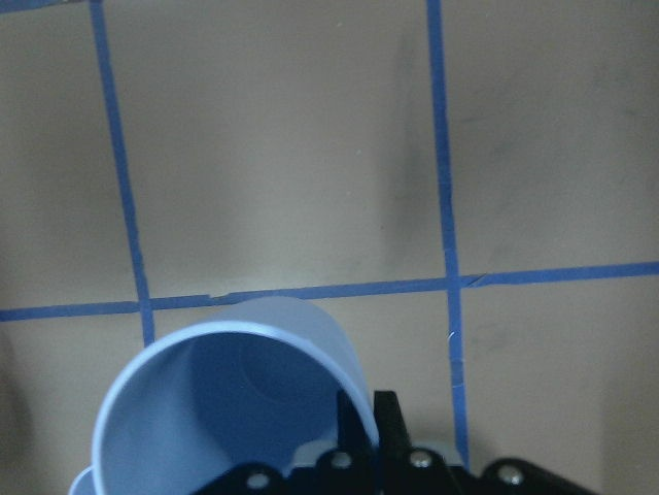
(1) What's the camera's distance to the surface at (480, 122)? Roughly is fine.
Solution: 34 centimetres
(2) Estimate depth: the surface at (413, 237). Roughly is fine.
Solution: 36 centimetres
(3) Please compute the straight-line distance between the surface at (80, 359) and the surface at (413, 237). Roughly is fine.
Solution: 29 centimetres
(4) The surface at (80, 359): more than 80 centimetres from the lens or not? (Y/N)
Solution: N
